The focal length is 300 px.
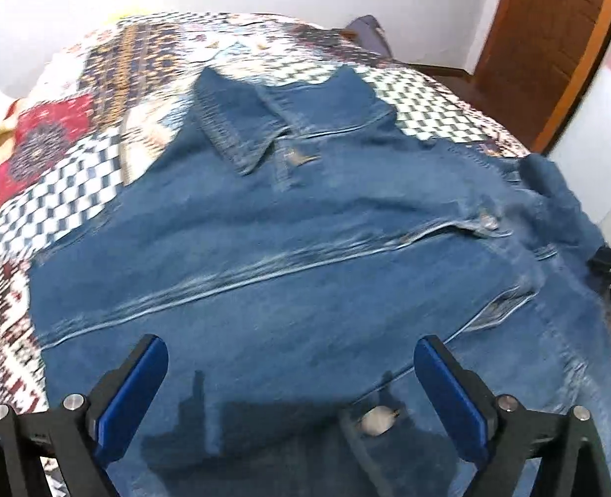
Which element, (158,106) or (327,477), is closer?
(327,477)

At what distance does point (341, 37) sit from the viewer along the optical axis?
0.516 m

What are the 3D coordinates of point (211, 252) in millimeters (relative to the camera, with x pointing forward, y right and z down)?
(197, -63, 3)

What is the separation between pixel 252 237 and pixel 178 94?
0.222 m

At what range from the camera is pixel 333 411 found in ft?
0.513

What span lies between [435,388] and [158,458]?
160 mm

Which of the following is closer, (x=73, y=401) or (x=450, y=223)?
(x=73, y=401)

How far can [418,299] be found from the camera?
0.649 ft

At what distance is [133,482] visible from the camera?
12.2cm

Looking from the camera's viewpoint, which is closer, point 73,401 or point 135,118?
point 73,401

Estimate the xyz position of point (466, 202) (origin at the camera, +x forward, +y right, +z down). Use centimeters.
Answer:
(25.8, 15.3, -4.4)

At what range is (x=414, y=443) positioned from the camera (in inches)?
5.56

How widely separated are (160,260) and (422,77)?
1.605ft

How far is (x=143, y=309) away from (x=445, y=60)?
2302 millimetres

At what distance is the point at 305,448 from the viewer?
0.143 metres

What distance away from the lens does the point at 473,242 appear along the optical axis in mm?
226

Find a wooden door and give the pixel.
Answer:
(551, 37)

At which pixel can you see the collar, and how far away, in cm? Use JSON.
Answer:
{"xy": [240, 131], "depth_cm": 22.4}

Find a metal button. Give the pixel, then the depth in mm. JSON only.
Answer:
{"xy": [376, 421], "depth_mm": 154}

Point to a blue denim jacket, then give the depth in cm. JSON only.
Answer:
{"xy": [289, 241], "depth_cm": 20.6}

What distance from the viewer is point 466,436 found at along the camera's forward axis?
63mm

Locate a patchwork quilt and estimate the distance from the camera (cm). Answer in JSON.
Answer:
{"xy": [82, 171], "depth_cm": 24.8}
